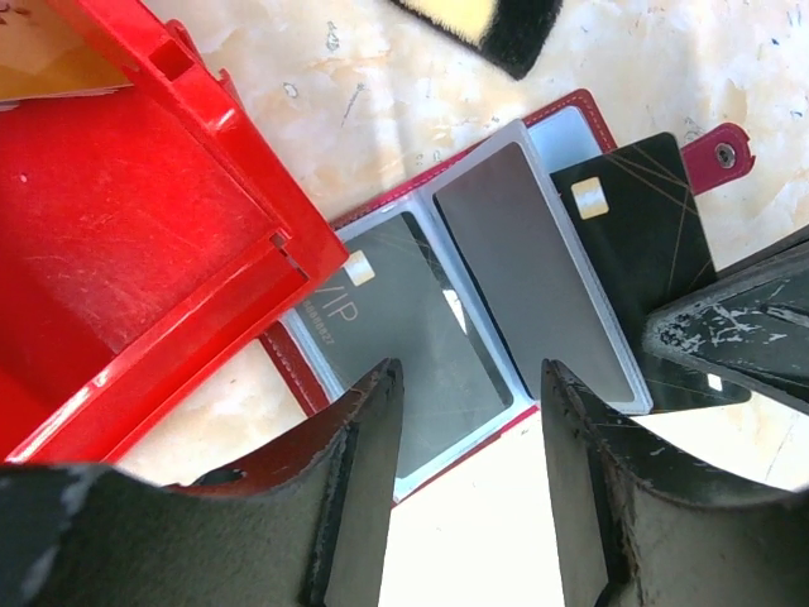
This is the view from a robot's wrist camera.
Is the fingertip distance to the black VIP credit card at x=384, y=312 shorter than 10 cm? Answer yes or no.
yes

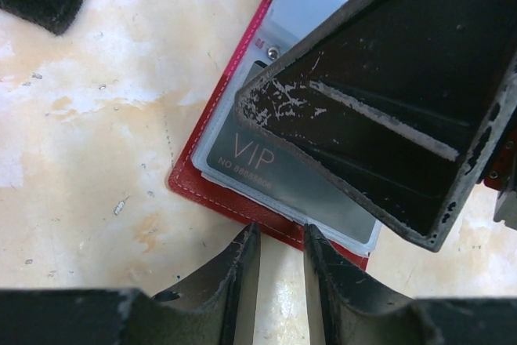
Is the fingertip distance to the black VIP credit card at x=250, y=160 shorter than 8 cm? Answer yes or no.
yes

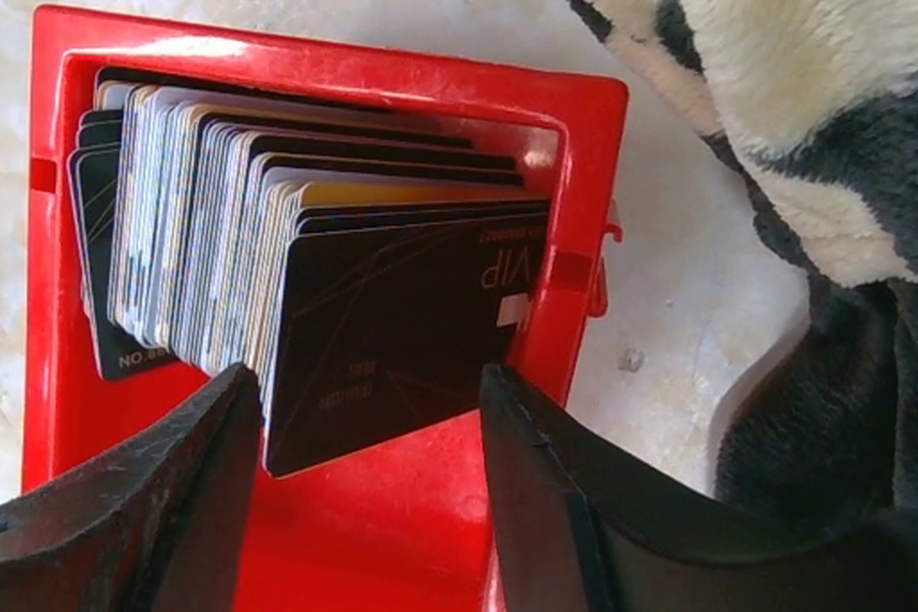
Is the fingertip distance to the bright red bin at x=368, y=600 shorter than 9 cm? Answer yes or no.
no

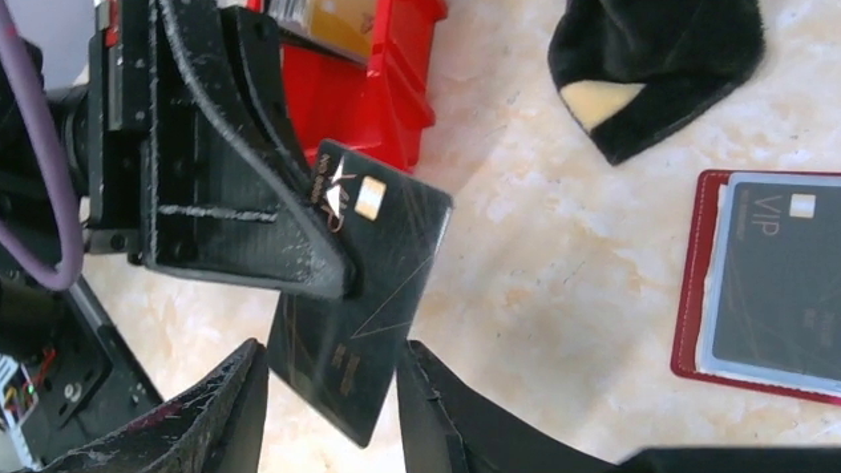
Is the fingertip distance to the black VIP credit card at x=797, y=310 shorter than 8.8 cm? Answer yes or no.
no

